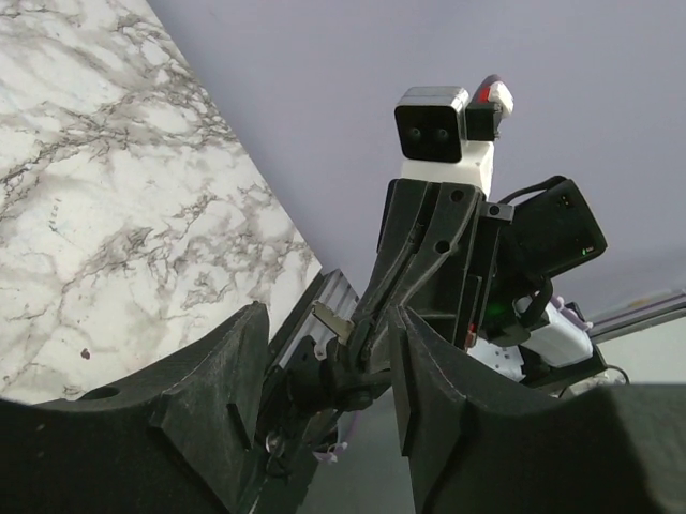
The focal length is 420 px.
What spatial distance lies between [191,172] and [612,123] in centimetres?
61.1

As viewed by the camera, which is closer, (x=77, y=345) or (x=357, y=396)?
(x=77, y=345)

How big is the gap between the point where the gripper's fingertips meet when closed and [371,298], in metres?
0.067

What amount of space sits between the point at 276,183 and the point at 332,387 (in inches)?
16.68

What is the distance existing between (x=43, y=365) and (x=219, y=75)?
56.1 centimetres

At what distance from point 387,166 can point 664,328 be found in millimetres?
532

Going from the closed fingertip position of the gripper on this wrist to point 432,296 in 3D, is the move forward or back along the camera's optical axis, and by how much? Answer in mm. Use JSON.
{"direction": "forward", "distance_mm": 95}

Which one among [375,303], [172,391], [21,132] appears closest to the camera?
[172,391]

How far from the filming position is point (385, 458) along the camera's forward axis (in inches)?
27.22

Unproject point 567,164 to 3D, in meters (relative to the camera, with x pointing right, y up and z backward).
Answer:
(0.343, 0.152, -0.647)

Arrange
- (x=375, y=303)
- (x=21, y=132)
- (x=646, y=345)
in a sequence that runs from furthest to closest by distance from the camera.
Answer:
(x=646, y=345), (x=21, y=132), (x=375, y=303)

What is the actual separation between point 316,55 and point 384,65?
0.112 m

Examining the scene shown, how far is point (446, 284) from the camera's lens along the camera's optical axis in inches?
9.64

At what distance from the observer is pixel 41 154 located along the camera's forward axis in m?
0.408

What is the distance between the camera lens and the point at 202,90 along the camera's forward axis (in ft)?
2.302

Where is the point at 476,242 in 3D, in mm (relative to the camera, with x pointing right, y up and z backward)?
(81, 12, -261)

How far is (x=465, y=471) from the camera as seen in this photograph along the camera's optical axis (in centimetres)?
6.2

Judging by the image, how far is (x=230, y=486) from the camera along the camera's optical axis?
0.338 ft

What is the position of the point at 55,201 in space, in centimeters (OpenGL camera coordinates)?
(-28.0, 5.8, -40.0)

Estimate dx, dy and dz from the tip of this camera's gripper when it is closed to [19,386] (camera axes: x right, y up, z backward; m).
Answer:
(-0.241, -0.075, -0.166)

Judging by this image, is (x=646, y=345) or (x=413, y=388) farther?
(x=646, y=345)

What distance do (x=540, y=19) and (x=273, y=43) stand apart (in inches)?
15.81

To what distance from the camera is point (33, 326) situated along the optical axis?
0.341m

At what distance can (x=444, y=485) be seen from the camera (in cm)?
7.3

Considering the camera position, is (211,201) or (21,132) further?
(211,201)

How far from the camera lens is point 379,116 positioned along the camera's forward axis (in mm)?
689

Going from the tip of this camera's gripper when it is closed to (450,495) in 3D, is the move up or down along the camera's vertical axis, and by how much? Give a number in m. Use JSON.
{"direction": "down", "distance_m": 0.021}
